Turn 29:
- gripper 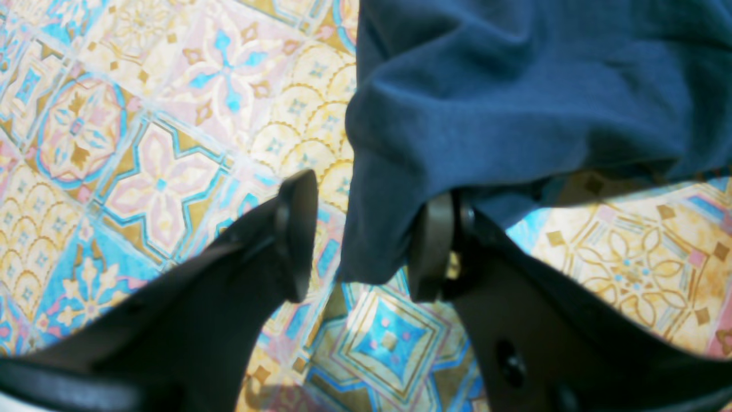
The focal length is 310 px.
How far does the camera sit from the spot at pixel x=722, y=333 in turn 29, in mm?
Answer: 140
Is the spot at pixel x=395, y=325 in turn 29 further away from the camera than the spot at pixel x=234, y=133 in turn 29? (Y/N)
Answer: N.
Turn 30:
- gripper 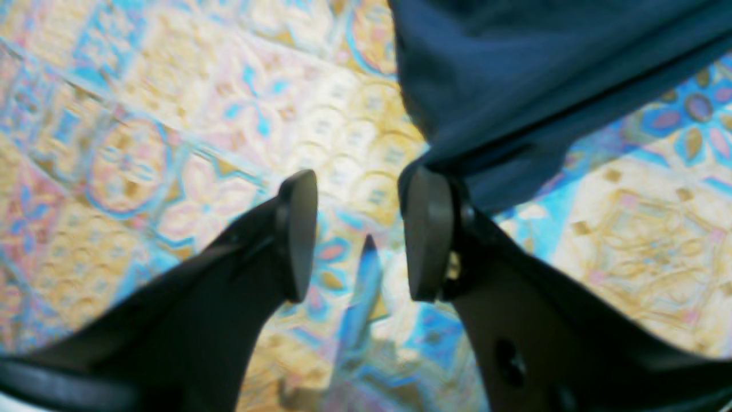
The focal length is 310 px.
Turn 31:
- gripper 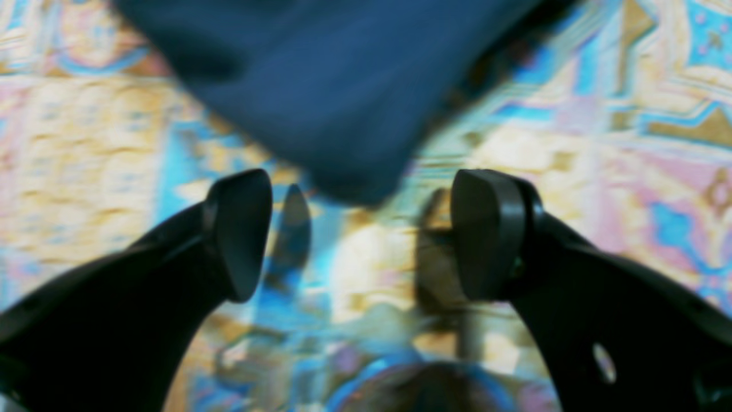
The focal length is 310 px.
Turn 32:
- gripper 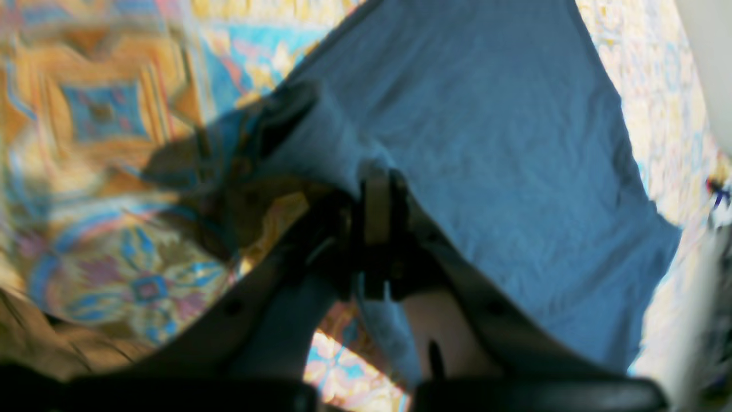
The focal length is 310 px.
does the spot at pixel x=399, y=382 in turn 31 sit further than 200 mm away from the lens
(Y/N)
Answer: N.
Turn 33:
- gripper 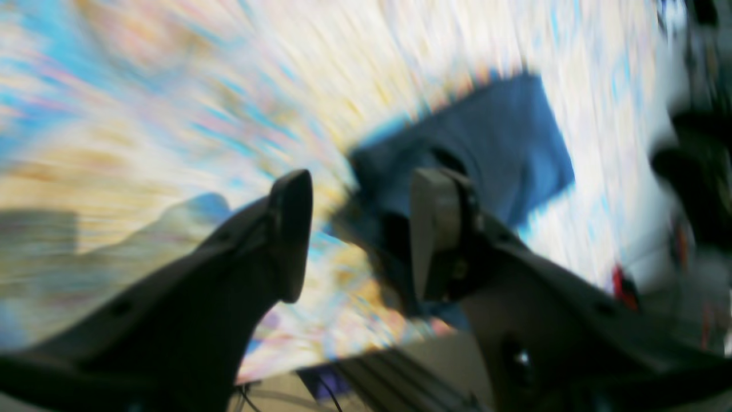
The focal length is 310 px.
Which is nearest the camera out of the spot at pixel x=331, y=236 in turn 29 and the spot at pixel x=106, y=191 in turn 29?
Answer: spot at pixel x=331, y=236 in turn 29
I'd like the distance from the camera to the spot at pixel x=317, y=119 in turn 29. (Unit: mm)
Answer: 195
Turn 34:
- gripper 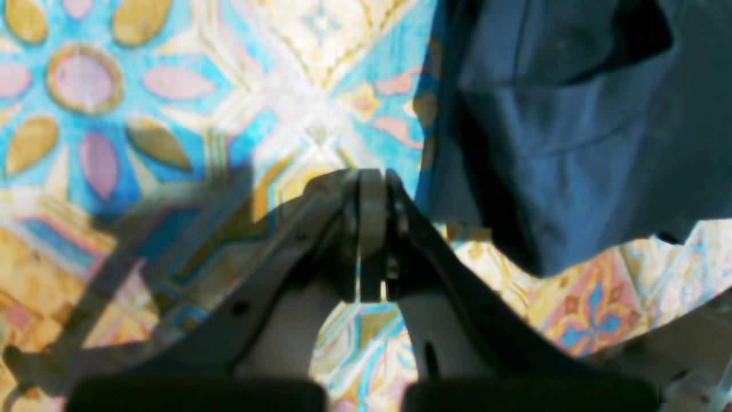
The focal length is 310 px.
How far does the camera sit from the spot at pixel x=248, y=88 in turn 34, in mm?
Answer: 95
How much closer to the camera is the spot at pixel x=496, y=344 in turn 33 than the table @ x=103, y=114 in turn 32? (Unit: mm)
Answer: 65
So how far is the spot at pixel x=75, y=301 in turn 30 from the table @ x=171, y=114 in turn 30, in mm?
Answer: 165
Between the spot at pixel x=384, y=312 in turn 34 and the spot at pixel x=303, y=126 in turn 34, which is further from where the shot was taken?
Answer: spot at pixel x=384, y=312 in turn 34
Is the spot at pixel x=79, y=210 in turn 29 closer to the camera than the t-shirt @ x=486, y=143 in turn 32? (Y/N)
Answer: Y.
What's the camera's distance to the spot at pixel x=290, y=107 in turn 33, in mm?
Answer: 193
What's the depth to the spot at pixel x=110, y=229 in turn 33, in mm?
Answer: 145
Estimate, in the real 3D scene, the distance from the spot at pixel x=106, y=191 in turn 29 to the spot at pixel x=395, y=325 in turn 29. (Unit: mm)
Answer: 218
